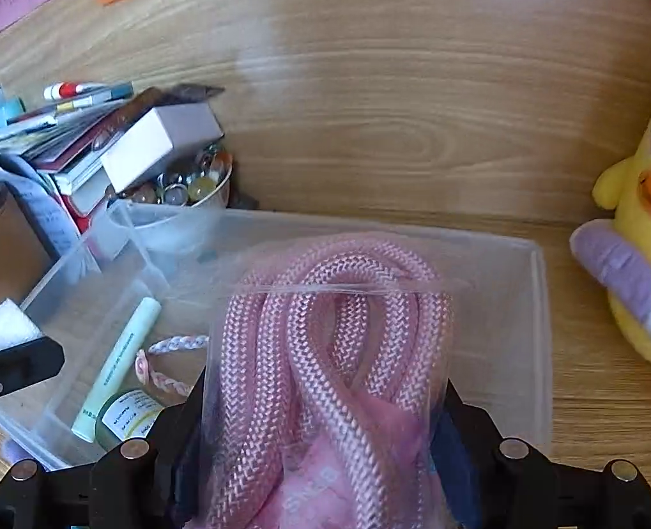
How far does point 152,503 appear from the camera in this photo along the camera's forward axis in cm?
6.2

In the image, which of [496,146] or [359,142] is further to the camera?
[359,142]

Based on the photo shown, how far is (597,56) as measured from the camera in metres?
0.186

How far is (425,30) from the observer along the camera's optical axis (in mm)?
218

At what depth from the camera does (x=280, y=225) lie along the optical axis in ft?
0.659

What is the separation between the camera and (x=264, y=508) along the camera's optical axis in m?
0.079

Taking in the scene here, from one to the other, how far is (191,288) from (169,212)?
0.218ft

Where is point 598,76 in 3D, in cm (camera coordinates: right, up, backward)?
(18.1, 12.6, -19.4)

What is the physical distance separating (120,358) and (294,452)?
0.178 meters

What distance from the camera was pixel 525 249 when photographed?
16.1 centimetres

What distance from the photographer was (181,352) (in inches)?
9.24

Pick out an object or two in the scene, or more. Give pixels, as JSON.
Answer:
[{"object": "bagged pink rope", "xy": [329, 395]}]

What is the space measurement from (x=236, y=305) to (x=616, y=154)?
279 mm

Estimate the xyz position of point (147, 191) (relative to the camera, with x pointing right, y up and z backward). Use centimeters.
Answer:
(-13.4, 5.6, -27.5)

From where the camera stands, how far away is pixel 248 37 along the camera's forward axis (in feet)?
0.820

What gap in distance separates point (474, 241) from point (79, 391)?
246 mm

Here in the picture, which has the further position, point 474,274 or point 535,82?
point 535,82

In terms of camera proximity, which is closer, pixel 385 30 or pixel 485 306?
pixel 485 306
